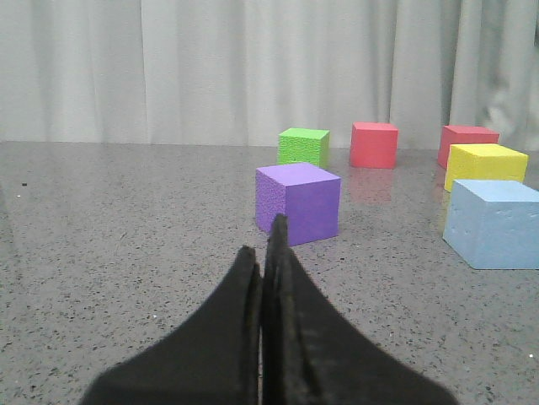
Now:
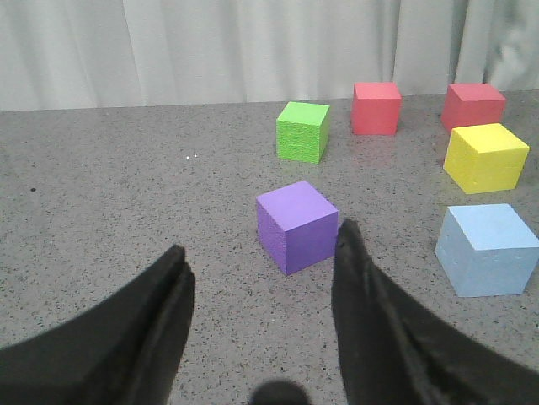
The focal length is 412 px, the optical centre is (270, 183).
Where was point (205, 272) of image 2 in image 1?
[196, 241]
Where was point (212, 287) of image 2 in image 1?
[203, 252]
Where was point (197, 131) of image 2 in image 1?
[198, 158]
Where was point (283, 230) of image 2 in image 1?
[284, 186]
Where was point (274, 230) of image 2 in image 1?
[274, 194]
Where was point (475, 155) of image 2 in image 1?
[476, 160]
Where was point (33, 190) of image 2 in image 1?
[24, 185]
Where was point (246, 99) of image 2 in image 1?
[248, 144]
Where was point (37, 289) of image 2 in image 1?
[9, 246]
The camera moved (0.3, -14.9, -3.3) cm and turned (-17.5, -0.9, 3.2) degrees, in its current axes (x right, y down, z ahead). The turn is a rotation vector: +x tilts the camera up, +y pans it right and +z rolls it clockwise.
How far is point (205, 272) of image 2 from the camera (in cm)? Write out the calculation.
Same point in image 1: (196, 241)
Lens distortion: small
Without the rotation = (196, 241) rotated by (17.5, 0.9, -3.2) degrees = (202, 118)
Shift in y = 118 − 272 = -154 px
Pixels from centre = 118 − 183 = -65 px
Depth = (focal length × move down − pixels from centre × move ahead) / shift = (412 × (-14.9) − (-65) × (-3.3)) / (-154) = (-6138.8 − 214.5) / (-154) = -6353.3 / (-154) = 41.3 cm
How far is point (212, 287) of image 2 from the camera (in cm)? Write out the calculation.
Same point in image 1: (203, 252)
Lens distortion: small
Without the rotation = (203, 252) rotated by (17.5, 0.9, -3.2) degrees = (210, 129)
Shift in y = 129 − 287 = -158 px
Pixels from centre = 129 − 183 = -54 px
Depth = (focal length × move down − pixels from centre × move ahead) / shift = (412 × (-14.9) − (-54) × (-3.3)) / (-158) = (-6138.8 − 178.2) / (-158) = -6317 / (-158) = 40.0 cm
